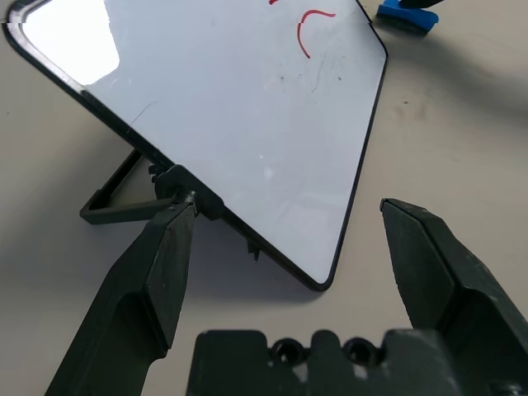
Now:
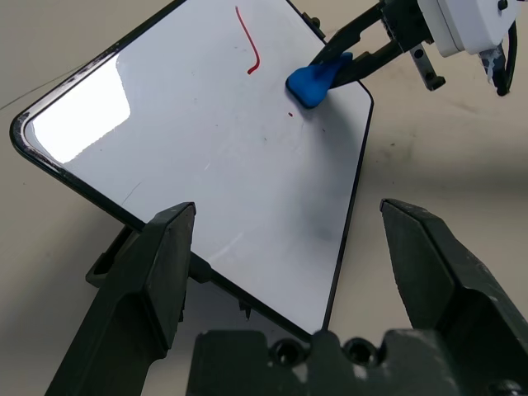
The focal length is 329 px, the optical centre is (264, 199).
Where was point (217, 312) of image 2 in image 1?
[221, 254]
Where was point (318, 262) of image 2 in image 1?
[328, 212]
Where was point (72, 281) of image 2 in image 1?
[67, 214]
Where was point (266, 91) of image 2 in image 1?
[284, 26]
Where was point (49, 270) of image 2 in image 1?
[41, 201]
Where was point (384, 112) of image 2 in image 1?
[398, 69]
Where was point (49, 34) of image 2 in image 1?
out of view
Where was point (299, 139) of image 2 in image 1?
[315, 84]
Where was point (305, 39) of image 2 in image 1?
out of view
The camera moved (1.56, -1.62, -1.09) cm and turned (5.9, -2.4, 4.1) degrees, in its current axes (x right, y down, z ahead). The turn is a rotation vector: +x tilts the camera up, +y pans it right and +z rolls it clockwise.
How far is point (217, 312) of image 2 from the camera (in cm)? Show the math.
Same point in image 1: (221, 254)
Lens distortion: small
With the camera's turn undone = (221, 254) rotated by (-5.9, 2.4, -4.1) degrees = (239, 292)
Shift in x = 239 - 217 = 22 px
Pixels from centre = 239 - 264 = -25 px
Depth = (focal length * move right - pixels from centre * move ahead) / shift = (329 * 1.56 - (-25) * (-1.09)) / 22 = (513.24 - 27.25) / 22 = 485.99 / 22 = 22.1 cm
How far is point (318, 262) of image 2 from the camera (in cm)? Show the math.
Same point in image 1: (328, 212)
Lens distortion: small
With the camera's turn undone = (328, 212) rotated by (-5.9, 2.4, -4.1) degrees = (345, 241)
Shift in x = 345 - 318 = 27 px
Pixels from centre = 345 - 264 = 81 px
Depth = (focal length * move right - pixels from centre * move ahead) / shift = (329 * 1.56 - 81 * (-1.09)) / 27 = (513.24 - (-88.29)) / 27 = 601.53 / 27 = 22.3 cm
